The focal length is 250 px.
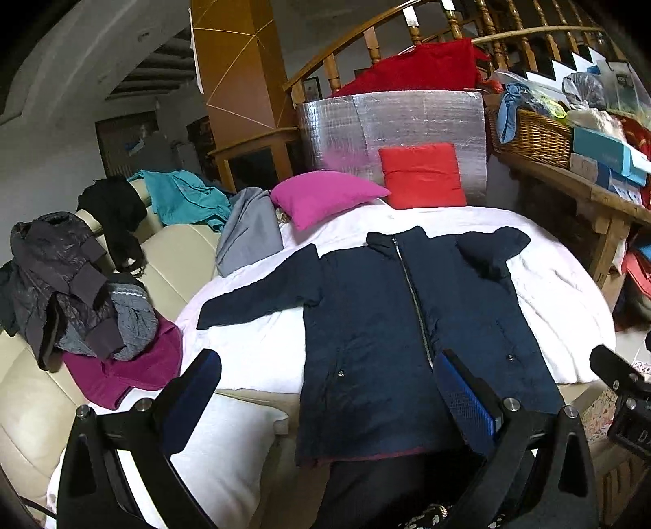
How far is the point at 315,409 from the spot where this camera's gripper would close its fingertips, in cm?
28.9

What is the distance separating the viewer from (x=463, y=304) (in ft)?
1.581

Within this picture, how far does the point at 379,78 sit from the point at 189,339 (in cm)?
148.0

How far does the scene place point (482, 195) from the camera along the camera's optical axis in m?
1.224

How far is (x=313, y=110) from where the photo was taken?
1150mm

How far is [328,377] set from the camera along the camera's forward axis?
0.417 metres

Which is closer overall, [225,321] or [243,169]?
[225,321]

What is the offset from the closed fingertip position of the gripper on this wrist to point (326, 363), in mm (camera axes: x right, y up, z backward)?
(0, -125, -320)

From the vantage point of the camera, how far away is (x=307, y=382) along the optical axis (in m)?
0.422

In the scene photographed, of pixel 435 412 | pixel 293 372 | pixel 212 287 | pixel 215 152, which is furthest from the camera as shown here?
pixel 215 152

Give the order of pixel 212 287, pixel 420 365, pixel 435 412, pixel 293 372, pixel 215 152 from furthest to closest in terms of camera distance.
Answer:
pixel 215 152
pixel 212 287
pixel 293 372
pixel 420 365
pixel 435 412

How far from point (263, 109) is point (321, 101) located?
0.325 meters

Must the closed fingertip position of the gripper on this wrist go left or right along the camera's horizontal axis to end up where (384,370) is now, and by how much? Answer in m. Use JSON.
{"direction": "right", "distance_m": 0.100}

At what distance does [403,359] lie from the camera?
41.0 centimetres

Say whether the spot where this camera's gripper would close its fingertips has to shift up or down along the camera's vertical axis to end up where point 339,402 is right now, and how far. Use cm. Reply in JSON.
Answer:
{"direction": "down", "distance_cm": 15.9}

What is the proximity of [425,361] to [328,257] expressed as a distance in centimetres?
41.2

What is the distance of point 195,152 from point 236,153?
12.867 ft

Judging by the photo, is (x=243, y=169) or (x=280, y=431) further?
(x=243, y=169)

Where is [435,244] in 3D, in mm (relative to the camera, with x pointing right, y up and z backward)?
(307, 96, -647)

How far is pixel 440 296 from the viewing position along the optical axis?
1.696 ft

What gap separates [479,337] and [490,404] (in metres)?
0.420

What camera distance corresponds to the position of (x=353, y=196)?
0.963 meters

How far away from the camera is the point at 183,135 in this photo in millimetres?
3722

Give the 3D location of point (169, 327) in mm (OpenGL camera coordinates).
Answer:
(-418, -130, -564)

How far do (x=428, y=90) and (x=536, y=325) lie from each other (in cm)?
127.4

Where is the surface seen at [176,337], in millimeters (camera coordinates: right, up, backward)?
(-397, -156, -567)

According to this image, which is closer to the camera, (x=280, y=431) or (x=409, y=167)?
(x=280, y=431)
